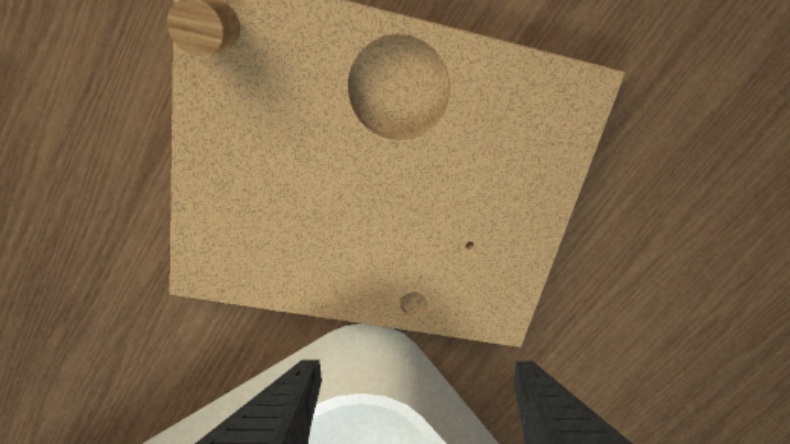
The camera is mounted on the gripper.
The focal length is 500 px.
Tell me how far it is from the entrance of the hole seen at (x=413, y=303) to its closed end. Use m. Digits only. 0.003
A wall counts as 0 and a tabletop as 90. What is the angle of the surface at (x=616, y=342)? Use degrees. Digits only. 90
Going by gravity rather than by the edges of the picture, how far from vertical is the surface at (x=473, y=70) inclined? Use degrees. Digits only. 90
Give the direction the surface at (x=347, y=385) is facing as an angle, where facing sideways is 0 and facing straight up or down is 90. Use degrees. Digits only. 0
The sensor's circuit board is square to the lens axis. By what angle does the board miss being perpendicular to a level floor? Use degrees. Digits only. 67
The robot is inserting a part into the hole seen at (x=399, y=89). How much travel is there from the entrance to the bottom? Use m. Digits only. 0.009
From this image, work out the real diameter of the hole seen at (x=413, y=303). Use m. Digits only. 0.014
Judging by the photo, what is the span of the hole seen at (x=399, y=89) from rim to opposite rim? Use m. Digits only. 0.044
